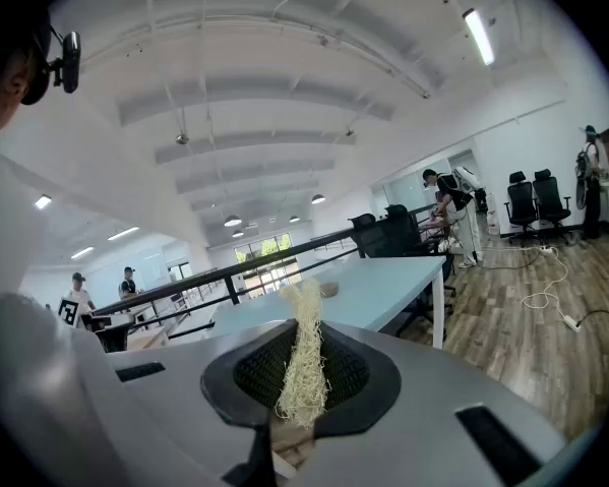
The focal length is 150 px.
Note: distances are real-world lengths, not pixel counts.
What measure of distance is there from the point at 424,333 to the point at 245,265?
5.268 feet

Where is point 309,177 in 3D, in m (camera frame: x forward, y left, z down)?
(5.875, -0.201, -2.652)

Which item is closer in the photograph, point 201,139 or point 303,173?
point 201,139

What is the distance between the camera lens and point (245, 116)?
8.363 ft

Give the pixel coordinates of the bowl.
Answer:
[328, 288]

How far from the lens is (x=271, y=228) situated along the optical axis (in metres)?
6.22

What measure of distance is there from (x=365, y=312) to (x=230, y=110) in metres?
3.70

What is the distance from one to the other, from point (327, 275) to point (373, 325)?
705 mm

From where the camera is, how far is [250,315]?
736 millimetres

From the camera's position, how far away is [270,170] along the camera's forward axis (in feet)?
15.53

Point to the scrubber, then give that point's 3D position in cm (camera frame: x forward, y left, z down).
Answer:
(307, 343), at (9.5, -0.2, 6.9)

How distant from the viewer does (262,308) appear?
809 millimetres

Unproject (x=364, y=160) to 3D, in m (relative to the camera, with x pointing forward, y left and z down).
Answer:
(4.479, -1.954, -2.731)

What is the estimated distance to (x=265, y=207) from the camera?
20.924ft

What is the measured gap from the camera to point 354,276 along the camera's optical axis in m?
0.92

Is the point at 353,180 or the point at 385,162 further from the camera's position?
the point at 353,180

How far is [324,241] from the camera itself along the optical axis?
1.51 m

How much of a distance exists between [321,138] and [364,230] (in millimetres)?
3811
